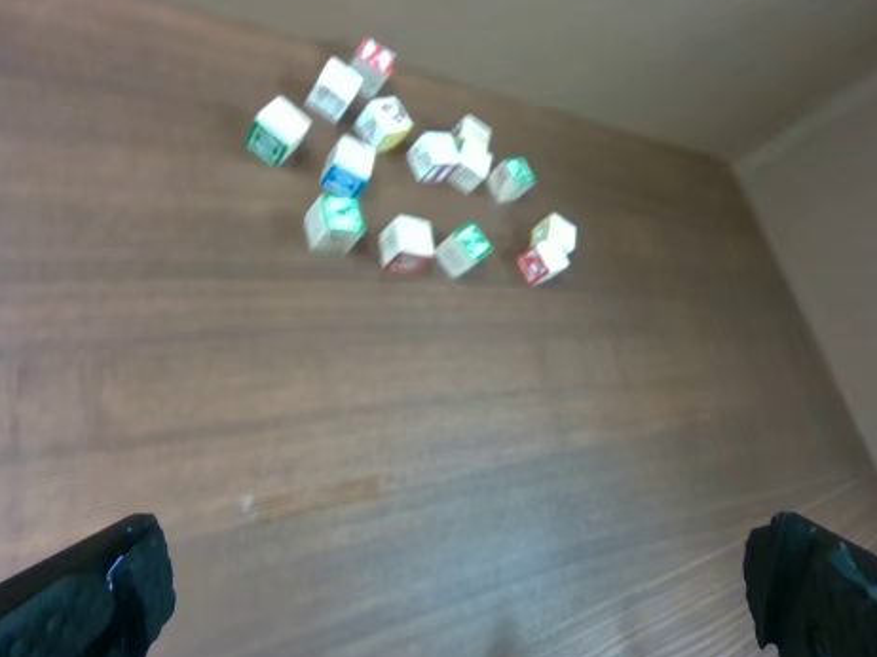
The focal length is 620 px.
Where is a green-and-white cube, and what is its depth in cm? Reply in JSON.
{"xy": [335, 223], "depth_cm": 42.8}
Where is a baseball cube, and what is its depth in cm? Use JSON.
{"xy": [283, 124], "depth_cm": 43.5}
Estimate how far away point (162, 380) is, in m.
0.346
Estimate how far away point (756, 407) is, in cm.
72.1
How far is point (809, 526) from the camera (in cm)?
8.5
